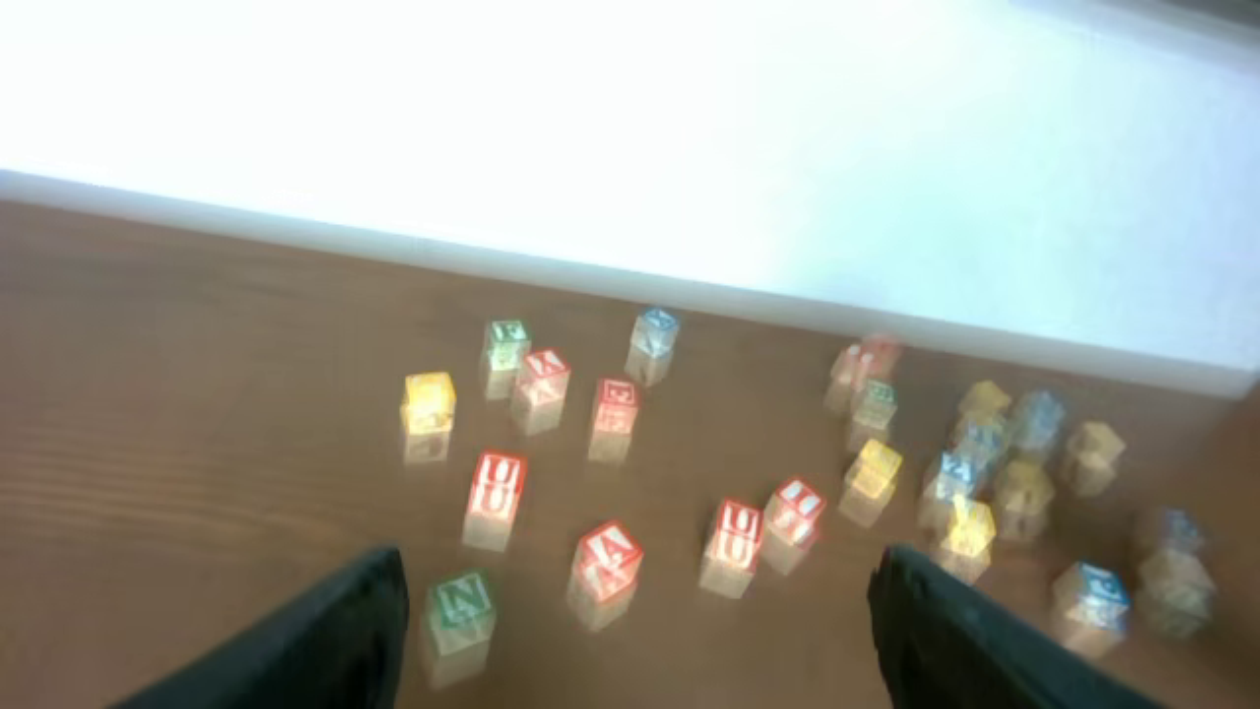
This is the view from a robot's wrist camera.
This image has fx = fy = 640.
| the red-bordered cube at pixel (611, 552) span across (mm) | 38 |
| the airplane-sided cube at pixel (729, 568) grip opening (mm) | 33 |
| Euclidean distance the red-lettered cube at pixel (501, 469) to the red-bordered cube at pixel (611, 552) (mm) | 88 |
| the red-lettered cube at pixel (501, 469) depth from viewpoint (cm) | 40.7 |
